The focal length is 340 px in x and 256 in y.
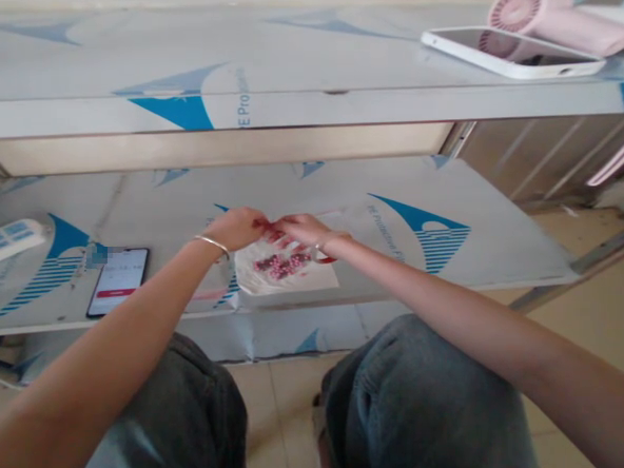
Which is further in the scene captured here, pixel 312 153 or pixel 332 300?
pixel 312 153

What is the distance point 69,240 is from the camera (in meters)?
0.616

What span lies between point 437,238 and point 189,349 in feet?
1.727

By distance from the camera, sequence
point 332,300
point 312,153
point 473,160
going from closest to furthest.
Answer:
point 332,300 < point 312,153 < point 473,160

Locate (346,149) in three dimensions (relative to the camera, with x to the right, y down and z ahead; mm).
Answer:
(93, -301, 882)

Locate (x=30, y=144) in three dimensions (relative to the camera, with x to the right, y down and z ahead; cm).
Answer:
(-65.5, -27.4, 68.6)

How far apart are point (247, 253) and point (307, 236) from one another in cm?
23.4

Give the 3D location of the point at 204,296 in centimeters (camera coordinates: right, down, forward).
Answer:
(-18.0, 13.6, 56.7)

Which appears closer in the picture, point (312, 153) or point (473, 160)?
point (312, 153)

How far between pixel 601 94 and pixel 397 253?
444mm

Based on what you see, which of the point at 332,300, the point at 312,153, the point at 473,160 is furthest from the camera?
the point at 473,160

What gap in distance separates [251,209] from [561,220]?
1.517m

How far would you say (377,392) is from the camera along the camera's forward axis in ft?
1.234

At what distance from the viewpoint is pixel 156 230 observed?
2.115ft

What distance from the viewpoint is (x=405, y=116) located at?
0.805 feet

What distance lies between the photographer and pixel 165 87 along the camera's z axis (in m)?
0.201

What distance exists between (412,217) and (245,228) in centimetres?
43.8

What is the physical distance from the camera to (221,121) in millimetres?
218

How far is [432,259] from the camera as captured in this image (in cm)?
65.9

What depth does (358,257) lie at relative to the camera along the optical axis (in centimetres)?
40.1

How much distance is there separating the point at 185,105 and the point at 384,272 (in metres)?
0.286

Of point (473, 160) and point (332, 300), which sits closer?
point (332, 300)

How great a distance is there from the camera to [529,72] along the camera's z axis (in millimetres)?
246
